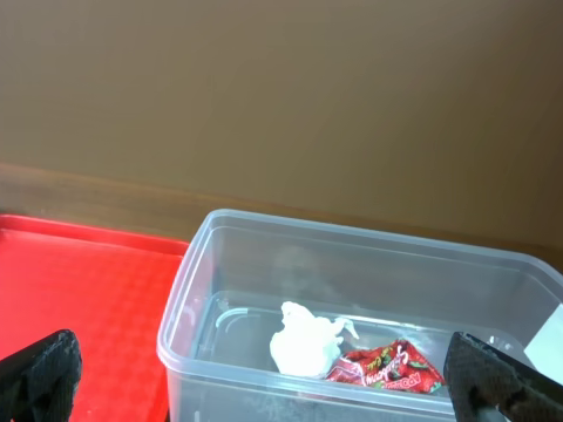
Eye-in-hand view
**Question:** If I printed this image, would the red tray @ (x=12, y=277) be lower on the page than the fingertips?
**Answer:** no

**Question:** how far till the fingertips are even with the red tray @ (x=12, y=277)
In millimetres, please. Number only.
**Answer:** 239

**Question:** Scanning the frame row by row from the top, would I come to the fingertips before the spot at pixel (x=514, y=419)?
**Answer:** yes

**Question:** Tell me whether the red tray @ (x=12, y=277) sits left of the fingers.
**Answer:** yes

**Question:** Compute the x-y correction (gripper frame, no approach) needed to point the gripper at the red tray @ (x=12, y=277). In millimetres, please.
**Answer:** 250 to the left, 145 down

